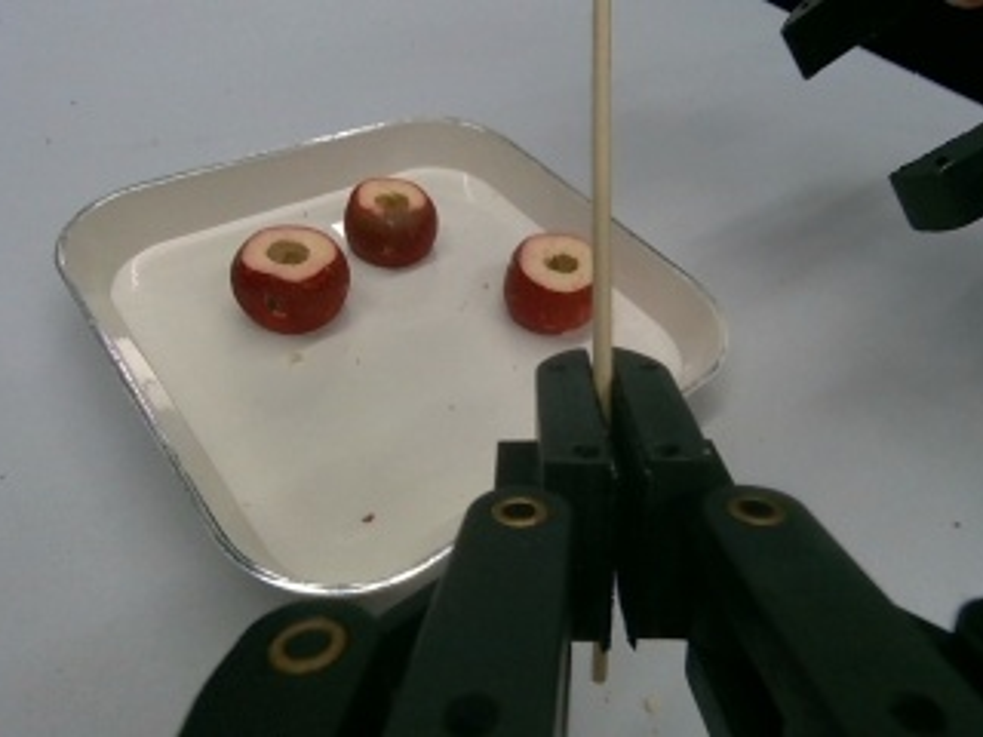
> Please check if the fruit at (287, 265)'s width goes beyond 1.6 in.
Nope
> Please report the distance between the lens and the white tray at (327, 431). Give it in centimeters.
~17.0 cm
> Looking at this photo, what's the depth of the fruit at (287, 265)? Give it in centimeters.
~17.9 cm
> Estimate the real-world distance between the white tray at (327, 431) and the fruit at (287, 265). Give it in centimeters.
~4.7 cm
